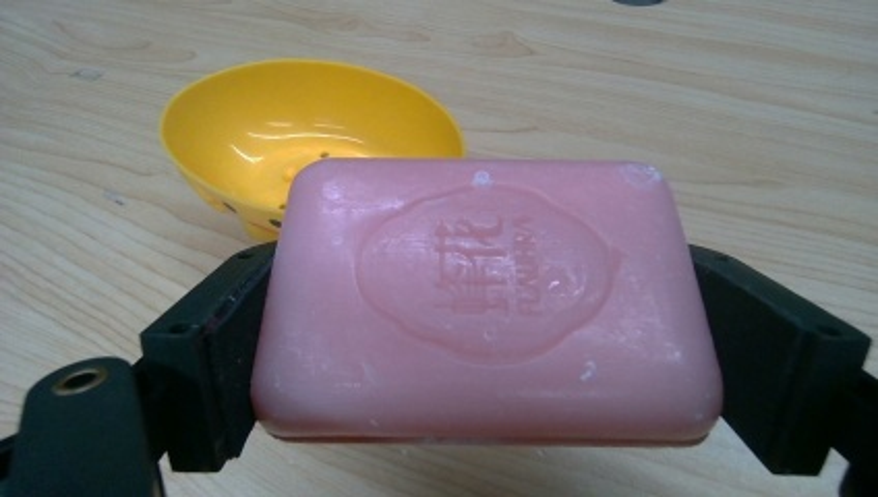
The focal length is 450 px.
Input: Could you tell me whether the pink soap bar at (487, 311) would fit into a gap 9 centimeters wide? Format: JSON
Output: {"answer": true}
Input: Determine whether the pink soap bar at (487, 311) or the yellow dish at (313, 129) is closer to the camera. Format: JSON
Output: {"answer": "pink soap bar"}
